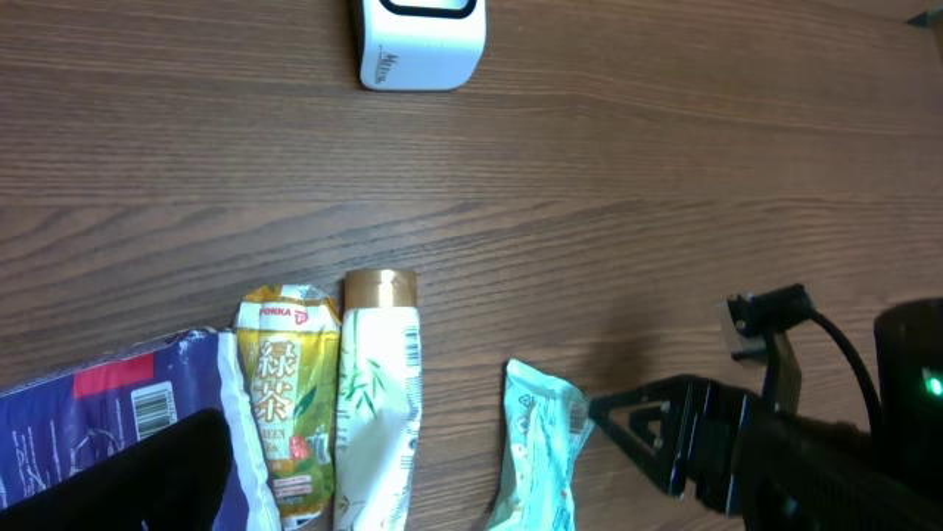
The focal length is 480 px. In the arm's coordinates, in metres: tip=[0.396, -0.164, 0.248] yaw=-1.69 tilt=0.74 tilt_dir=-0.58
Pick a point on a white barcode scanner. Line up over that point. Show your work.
White barcode scanner: at (420, 37)
Spot straight below the gripper: (335, 382)
Offset right in the image ≈ 0.038 m
Offset up in the image ≈ 0.232 m
Image right, in the arm's axes = (cos(yaw), sin(yaw)) = (cos(-1.69), sin(-1.69)) = (-0.119, -0.993)
Image up, in the arm's axes = (-sin(yaw), cos(yaw)) = (0.993, -0.119)
Move = offset right × image right + offset up × image up = 0.038 × (-0.119, -0.993) + 0.232 × (0.993, -0.119) = (0.226, -0.065) m
Goal = tip + move = (0.396, -0.164) + (0.226, -0.065) = (0.622, -0.229) m
Length of the move = √(0.226² + (-0.065)²) = 0.235 m
Lined up before the move (within 0.02 m)? 0.235 ≥ 0.02, so no
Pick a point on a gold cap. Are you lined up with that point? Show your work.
Gold cap: at (377, 288)
Spot straight below the gripper: (335, 382)
Offset right in the image ≈ 0.020 m
Offset up in the image ≈ 0.059 m
Image right, in the arm's axes = (cos(yaw), sin(yaw)) = (cos(-1.69), sin(-1.69)) = (-0.119, -0.993)
Image up, in the arm's axes = (-sin(yaw), cos(yaw)) = (0.993, -0.119)
Move = offset right × image right + offset up × image up = 0.020 × (-0.119, -0.993) + 0.059 × (0.993, -0.119) = (0.056, -0.027) m
Goal = tip + move = (0.396, -0.164) + (0.056, -0.027) = (0.452, -0.191) m
Length of the move = √(0.056² + (-0.027)²) = 0.062 m
Lined up (within 0.02 m)? 0.062 ≥ 0.02, so no
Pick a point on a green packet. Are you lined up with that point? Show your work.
Green packet: at (545, 404)
Spot straight below the gripper: (335, 382)
Offset right in the image ≈ 0.151 m
Offset up in the image ≈ -0.018 m
Image right, in the arm's axes = (cos(yaw), sin(yaw)) = (cos(-1.69), sin(-1.69)) = (-0.119, -0.993)
Image up, in the arm's axes = (-sin(yaw), cos(yaw)) = (0.993, -0.119)
Move = offset right × image right + offset up × image up = 0.151 × (-0.119, -0.993) + (-0.018) × (0.993, -0.119) = (-0.036, -0.148) m
Goal = tip + move = (0.396, -0.164) + (-0.036, -0.148) = (0.360, -0.312) m
Length of the move = √((-0.036)² + (-0.148)²) = 0.152 m
Lined up (within 0.02 m)? 0.152 ≥ 0.02, so no
